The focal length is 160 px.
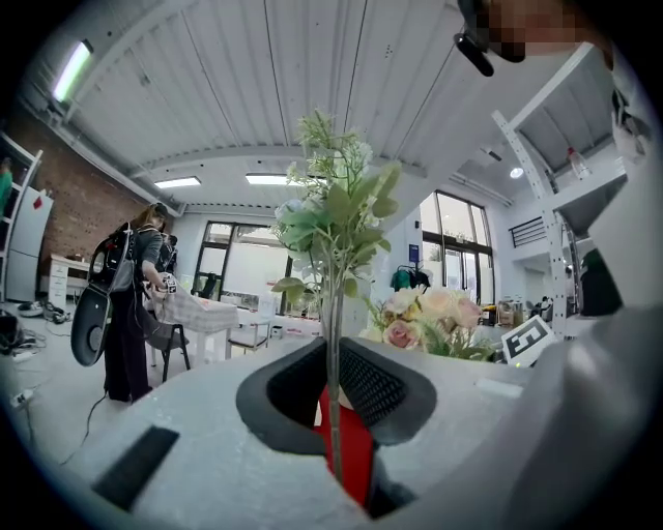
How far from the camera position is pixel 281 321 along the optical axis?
2937mm

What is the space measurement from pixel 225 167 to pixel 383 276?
3.628 m

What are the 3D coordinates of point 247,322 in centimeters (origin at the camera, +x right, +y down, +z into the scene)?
(-174.7, 126.5, 284.5)

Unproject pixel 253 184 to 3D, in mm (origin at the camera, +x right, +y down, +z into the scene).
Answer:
(-1514, -1455, 2632)

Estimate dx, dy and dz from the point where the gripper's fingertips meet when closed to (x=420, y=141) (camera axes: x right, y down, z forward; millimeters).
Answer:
(1032, -1479, 1339)

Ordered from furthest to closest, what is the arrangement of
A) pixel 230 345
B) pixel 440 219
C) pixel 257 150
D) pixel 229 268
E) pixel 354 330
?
pixel 440 219 > pixel 229 268 > pixel 354 330 > pixel 257 150 > pixel 230 345

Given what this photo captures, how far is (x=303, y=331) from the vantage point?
291.0 centimetres

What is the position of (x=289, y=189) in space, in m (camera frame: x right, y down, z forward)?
(-0.821, -1.354, 2.779)

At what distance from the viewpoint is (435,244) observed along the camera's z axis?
3.965 m

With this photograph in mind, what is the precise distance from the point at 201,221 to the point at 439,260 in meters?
6.731

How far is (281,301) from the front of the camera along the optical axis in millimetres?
3460

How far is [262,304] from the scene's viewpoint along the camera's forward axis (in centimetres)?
283.1

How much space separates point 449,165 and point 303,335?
11.858ft

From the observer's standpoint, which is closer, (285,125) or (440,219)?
(285,125)

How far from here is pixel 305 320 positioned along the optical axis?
298.3 centimetres

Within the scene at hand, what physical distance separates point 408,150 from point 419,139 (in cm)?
21.0

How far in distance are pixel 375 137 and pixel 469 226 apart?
5.030 m

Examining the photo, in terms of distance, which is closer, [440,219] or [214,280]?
[214,280]

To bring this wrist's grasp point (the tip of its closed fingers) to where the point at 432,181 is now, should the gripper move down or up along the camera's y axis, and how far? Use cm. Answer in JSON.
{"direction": "up", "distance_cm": 114.8}

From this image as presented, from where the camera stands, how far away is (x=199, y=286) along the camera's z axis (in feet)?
10.945

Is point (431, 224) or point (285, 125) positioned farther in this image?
point (431, 224)

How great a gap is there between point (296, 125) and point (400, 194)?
1867mm

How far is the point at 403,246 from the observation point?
11.832 feet

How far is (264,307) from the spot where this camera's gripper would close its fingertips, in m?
3.146

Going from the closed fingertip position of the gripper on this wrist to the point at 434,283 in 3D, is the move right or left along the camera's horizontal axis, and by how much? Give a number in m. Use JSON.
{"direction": "right", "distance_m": 2.698}

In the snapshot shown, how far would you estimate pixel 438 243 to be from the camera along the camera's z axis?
156.64 inches

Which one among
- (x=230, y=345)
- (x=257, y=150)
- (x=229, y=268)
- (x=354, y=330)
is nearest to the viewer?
(x=230, y=345)
